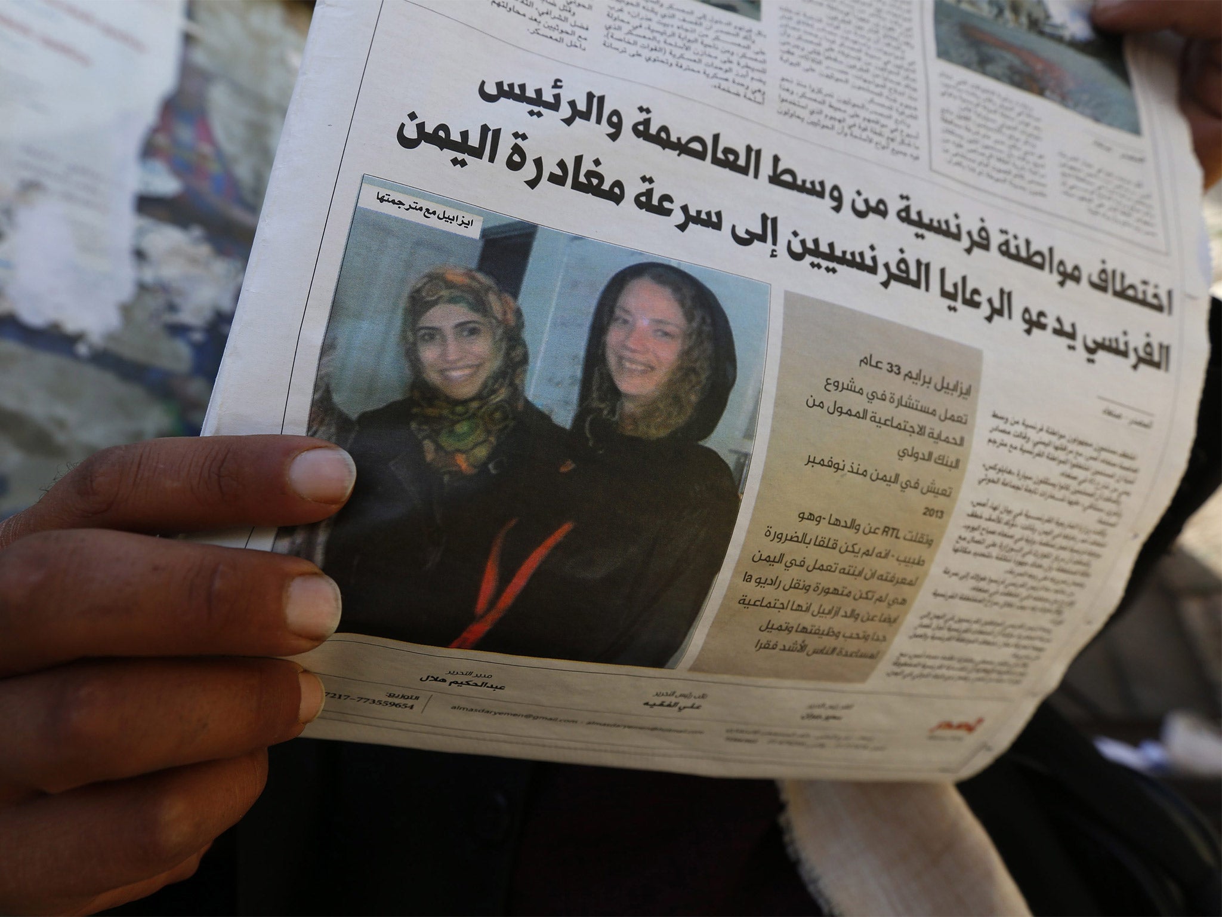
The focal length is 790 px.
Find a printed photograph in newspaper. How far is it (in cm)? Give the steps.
Pixel: (530, 433)
Edge pixels: (366, 180), (673, 660)
Size in pixels = sqrt((673 - 366)^2 + (660 - 180)^2) = 570 px
Physical size ≈ 14.4 cm
Distance = focal length * physical size / size in pixels = 790 * 14.4 / 570 = 20.0 cm
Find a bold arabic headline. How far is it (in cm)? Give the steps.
Pixel: (796, 237)
Edge pixels: (411, 115), (1168, 347)
Size in pixels = sqrt((1168 - 411)^2 + (347 - 115)^2) = 792 px
Physical size ≈ 23.6 cm
Distance = focal length * physical size / size in pixels = 790 * 23.6 / 792 = 23.5 cm
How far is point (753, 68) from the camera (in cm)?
24.2
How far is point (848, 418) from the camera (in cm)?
22.8
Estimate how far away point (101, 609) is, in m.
0.164
